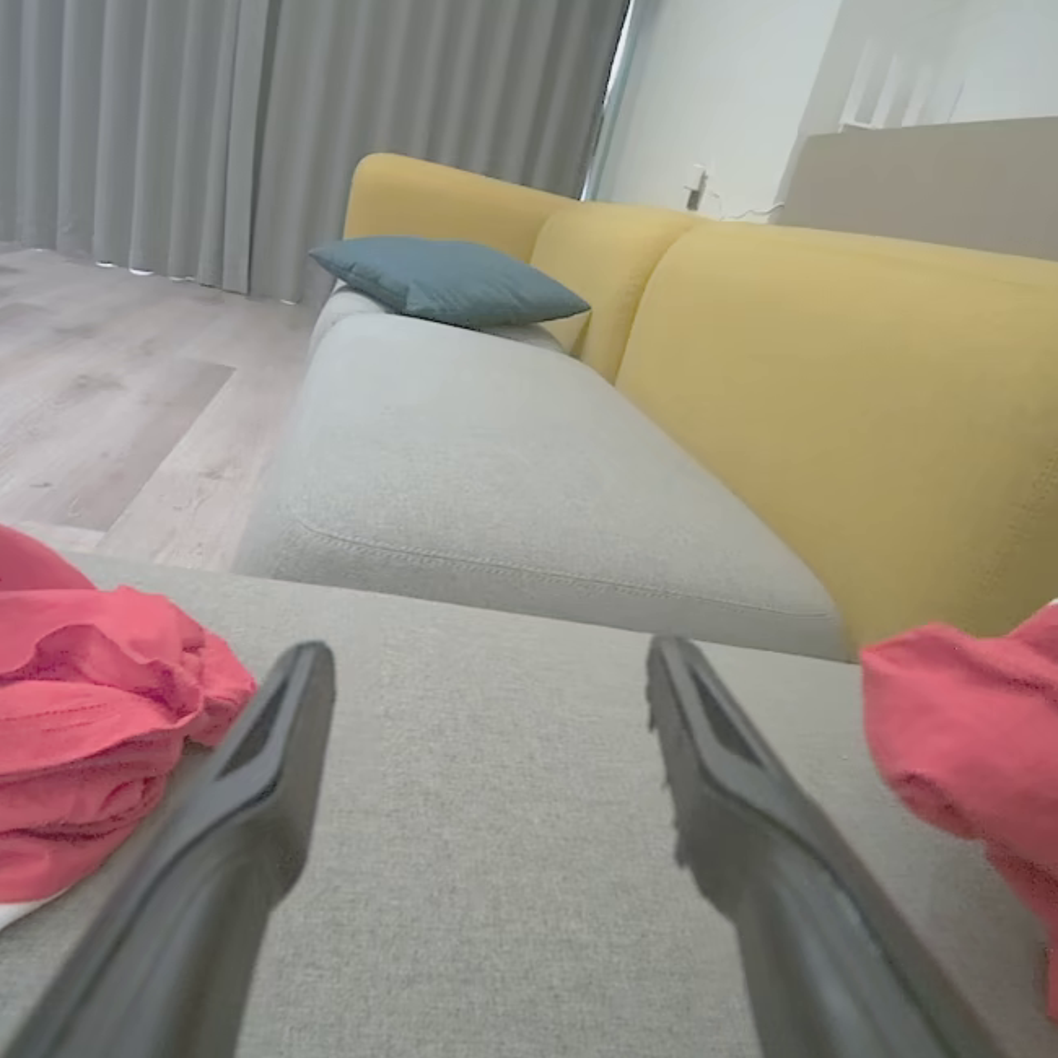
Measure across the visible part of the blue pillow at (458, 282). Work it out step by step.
True size ≈ 64.6 cm
Opposite edges: (310, 255), (587, 307)
Size in the image = √((587 − 310)² + (307 − 255)²) = 282 px
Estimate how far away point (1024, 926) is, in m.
0.32
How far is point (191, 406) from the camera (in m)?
1.90
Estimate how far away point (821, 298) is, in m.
0.98
